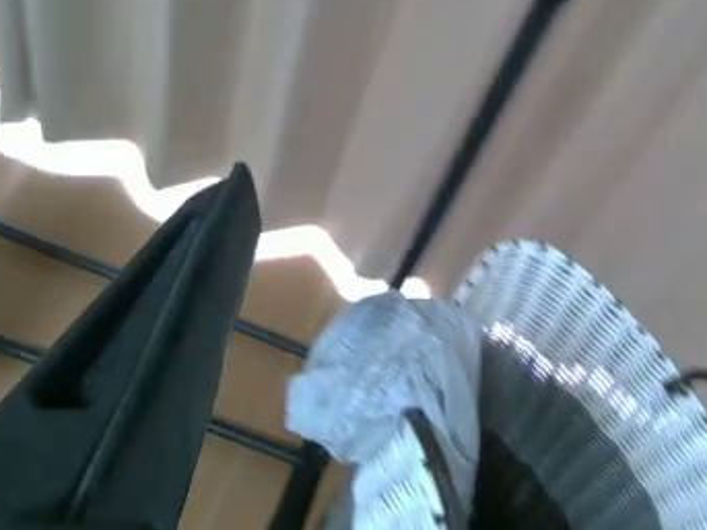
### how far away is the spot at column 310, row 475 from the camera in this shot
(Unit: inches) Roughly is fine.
34 inches

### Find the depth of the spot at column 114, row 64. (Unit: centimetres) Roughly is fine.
104 centimetres

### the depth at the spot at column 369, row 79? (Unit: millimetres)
931 millimetres

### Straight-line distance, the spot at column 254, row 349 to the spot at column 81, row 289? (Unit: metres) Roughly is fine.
0.25 metres

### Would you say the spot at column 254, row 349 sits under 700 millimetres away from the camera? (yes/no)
no

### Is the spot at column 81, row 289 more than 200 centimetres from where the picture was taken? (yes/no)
no

